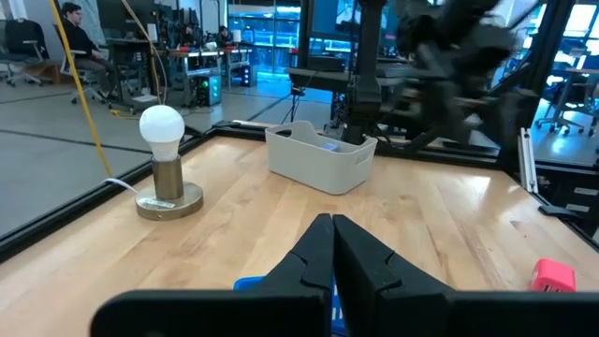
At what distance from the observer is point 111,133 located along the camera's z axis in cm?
353.3

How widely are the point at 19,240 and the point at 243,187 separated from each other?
0.303 metres

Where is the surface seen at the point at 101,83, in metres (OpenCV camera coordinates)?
(-2.972, -1.312, 4.459)

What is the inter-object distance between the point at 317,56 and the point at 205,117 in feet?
9.994

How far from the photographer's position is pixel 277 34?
15.228ft

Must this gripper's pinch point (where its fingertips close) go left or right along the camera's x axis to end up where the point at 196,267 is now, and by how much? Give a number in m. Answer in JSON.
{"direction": "left", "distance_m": 0.132}

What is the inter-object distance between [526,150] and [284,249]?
59.6cm

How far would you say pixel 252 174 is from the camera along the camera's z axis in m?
0.602

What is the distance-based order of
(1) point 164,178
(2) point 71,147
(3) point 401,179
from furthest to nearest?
(2) point 71,147, (3) point 401,179, (1) point 164,178

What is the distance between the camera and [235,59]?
4848 millimetres

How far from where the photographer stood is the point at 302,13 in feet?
3.635

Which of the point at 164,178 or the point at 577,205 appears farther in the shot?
the point at 577,205

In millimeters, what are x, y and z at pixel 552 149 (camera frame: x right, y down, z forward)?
(2793, -254, 3339)

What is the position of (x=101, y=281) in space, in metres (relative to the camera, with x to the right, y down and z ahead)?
(-0.212, 0.115, 0.318)

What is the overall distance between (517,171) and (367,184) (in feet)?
1.249

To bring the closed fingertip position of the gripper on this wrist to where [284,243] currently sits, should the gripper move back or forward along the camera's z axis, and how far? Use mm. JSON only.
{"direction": "forward", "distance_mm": 294}

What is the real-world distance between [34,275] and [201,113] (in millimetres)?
4004

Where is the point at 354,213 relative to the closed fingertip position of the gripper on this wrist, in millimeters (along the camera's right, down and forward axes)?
(74, 48, 379)

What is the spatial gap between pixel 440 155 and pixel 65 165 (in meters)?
3.083

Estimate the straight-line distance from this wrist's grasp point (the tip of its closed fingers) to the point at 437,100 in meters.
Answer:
0.312

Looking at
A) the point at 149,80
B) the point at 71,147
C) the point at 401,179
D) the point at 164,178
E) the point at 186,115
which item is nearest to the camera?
the point at 164,178

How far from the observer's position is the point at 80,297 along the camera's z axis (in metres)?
0.296

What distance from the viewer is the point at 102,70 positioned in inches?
162.63

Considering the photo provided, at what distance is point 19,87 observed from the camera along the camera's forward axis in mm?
4903

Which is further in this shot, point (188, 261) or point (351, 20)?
point (351, 20)

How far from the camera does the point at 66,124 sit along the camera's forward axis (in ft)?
11.996

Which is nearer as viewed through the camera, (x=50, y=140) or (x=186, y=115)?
(x=50, y=140)
